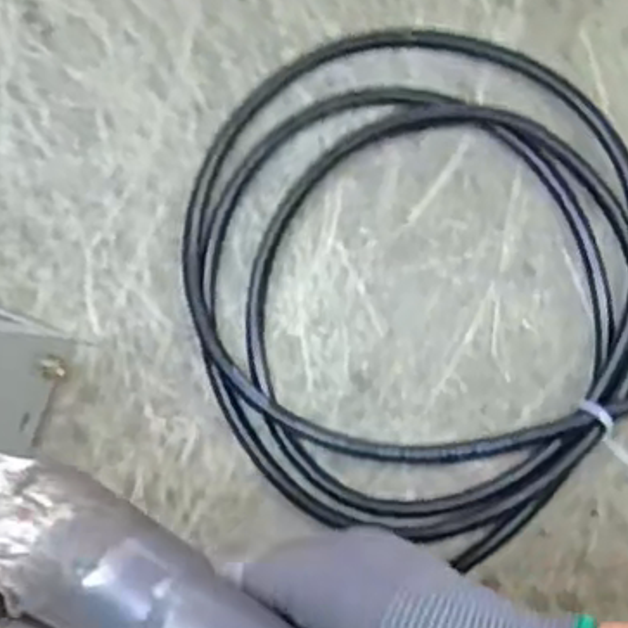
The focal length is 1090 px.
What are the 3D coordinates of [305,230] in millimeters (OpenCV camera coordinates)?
(-3, -41, 548)

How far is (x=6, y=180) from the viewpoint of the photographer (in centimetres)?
58.0

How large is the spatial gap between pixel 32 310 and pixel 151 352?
6.5 cm

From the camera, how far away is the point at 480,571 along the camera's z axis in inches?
20.80

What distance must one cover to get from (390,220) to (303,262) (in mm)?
48

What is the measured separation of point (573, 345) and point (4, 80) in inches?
12.51

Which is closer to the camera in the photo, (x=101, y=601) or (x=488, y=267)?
(x=101, y=601)

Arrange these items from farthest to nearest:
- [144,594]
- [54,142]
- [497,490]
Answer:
[54,142], [497,490], [144,594]

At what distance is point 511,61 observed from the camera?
0.53 m

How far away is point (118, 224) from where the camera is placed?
56.7 centimetres

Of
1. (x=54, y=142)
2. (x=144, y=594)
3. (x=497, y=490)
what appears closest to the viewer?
(x=144, y=594)

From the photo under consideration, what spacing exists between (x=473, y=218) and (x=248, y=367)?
0.13 m

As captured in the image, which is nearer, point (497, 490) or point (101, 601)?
point (101, 601)

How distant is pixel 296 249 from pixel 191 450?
113 mm

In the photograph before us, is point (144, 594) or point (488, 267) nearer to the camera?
point (144, 594)

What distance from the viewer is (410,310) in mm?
537

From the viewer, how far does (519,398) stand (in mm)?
524

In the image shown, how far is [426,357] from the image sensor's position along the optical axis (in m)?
0.53

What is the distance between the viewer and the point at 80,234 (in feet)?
1.87

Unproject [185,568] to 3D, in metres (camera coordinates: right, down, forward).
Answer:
(-0.038, 0.077, 0.333)

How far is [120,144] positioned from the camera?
570mm

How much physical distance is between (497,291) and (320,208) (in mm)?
97

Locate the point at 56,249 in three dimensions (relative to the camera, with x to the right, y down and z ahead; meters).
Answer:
(-0.128, -0.031, 0.572)
